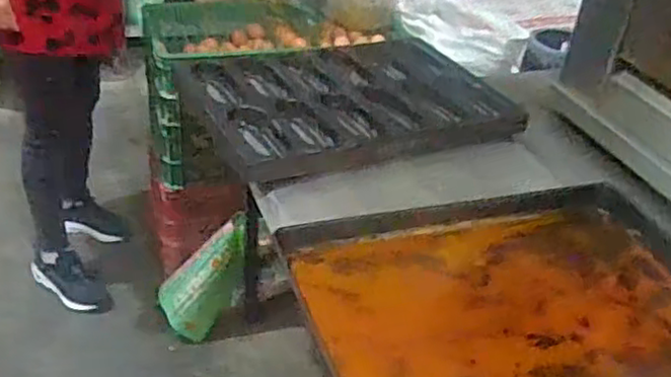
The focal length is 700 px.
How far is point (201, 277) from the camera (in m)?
1.766
